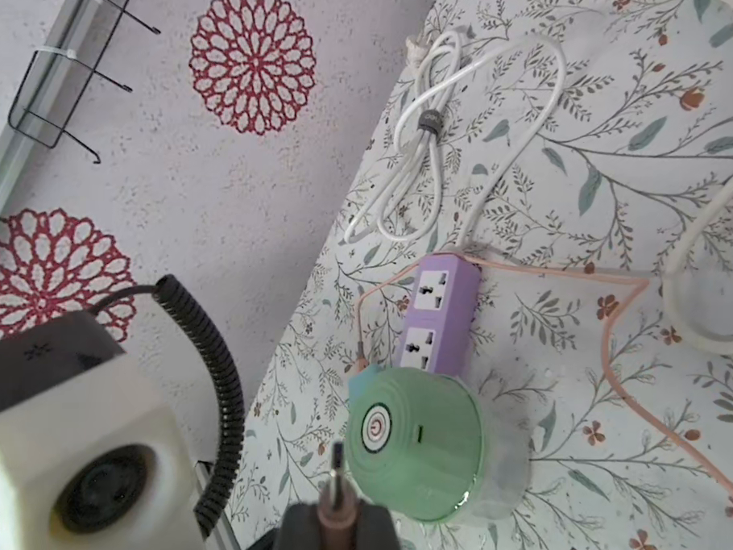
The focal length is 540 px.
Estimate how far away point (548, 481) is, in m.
0.364
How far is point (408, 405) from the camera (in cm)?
33.5
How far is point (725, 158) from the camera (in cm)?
35.1
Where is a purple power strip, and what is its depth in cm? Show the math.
Position in the image: (441, 306)
Opposite edges: (409, 306), (472, 322)
Apparent span = √((472 - 409)² + (322 - 306)²) = 65 px
Real span ≈ 5.6 cm
Distance from the camera = focal length · real span / apparent span = 540 · 5.6 / 65 = 46.5 cm
